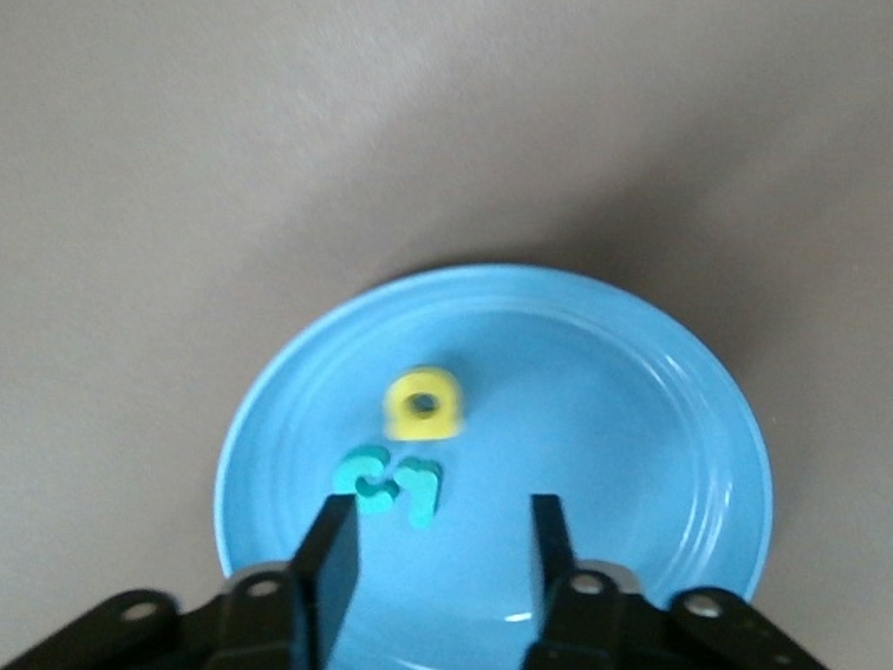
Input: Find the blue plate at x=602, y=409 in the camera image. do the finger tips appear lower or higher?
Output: lower
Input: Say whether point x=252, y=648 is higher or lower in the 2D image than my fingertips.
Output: lower
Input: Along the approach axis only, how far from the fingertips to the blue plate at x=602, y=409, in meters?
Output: 0.08
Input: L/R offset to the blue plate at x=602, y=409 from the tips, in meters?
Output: 0.05 right
